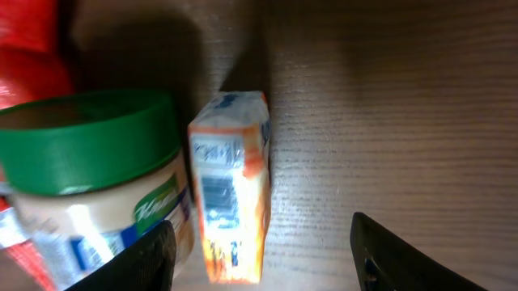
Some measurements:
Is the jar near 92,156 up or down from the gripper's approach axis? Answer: The gripper should go up.
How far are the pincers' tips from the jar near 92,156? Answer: My estimate: 6.3cm.
